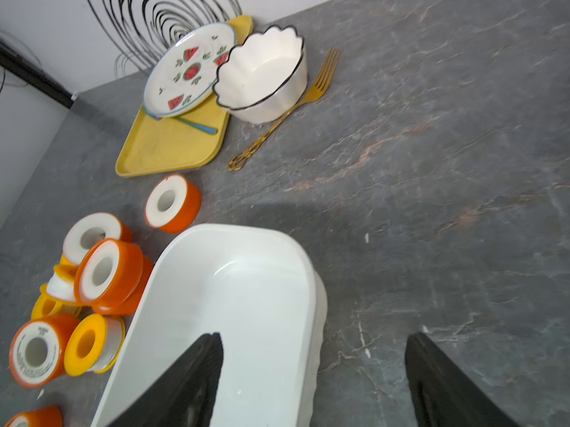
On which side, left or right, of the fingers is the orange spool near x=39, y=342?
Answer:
From what I can see, left.
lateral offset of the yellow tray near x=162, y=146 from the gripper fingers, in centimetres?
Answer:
Estimate: 25.5cm to the left.
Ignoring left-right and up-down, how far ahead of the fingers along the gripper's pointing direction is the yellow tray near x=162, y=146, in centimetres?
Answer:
It's 35.0cm.
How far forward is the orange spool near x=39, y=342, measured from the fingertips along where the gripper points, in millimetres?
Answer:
133mm along the approach axis.
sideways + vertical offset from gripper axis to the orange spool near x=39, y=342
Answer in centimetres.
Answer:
You'd move 33.1cm to the left and 18.5cm down.
